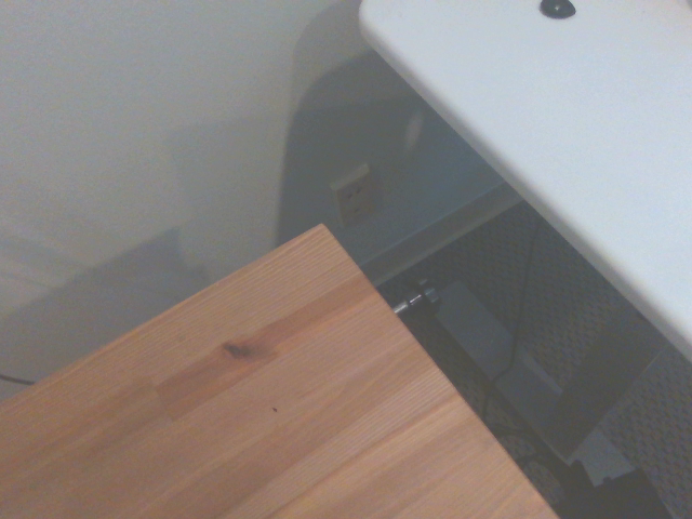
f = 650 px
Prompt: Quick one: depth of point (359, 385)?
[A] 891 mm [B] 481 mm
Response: [B] 481 mm

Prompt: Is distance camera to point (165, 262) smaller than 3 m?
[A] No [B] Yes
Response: [B] Yes

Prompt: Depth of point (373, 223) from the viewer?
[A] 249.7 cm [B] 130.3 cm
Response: [B] 130.3 cm

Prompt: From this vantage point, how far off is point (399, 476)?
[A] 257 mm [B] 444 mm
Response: [B] 444 mm

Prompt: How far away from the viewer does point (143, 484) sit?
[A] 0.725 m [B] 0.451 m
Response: [B] 0.451 m

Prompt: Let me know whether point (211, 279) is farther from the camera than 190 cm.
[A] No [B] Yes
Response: [A] No

